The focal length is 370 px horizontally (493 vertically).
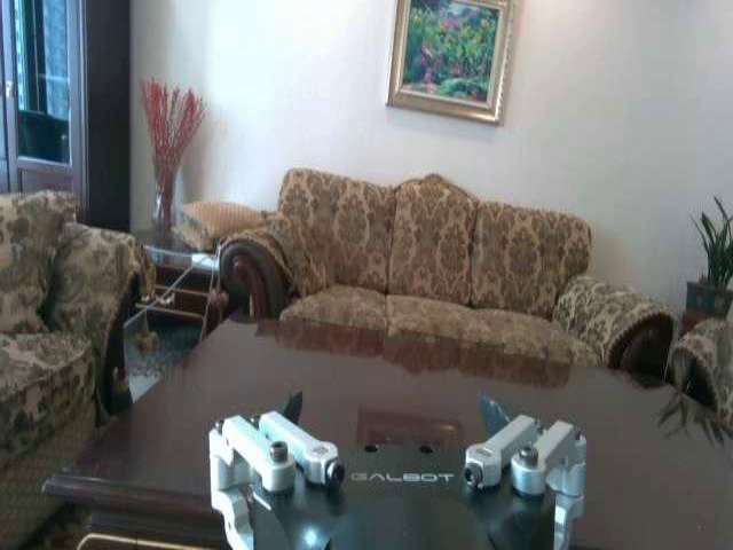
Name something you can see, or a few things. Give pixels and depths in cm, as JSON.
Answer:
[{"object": "table", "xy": [458, 379], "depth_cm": 113.7}]

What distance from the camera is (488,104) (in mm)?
2517

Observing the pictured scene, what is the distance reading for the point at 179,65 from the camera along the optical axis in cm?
255.0

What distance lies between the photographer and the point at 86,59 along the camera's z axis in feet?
7.095

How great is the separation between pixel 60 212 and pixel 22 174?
147.6 cm

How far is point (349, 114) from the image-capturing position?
2.553 metres

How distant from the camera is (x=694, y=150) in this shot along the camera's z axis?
2519mm

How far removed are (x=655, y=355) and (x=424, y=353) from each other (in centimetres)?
128.2

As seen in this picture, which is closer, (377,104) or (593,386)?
(593,386)

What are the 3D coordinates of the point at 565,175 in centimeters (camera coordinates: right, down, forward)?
(137.0, -53.0, 256.2)

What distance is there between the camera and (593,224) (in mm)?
2591

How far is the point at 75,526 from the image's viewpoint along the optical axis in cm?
117.2

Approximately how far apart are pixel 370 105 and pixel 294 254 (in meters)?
1.085

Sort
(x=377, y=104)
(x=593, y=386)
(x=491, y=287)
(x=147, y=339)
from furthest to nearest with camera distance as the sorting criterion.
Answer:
1. (x=377, y=104)
2. (x=491, y=287)
3. (x=147, y=339)
4. (x=593, y=386)

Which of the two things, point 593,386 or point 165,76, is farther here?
point 165,76

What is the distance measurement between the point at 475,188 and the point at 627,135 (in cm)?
106.2

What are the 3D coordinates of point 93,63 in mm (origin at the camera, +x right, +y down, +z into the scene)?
(-1641, -958, 2212)

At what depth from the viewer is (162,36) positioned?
2.531m
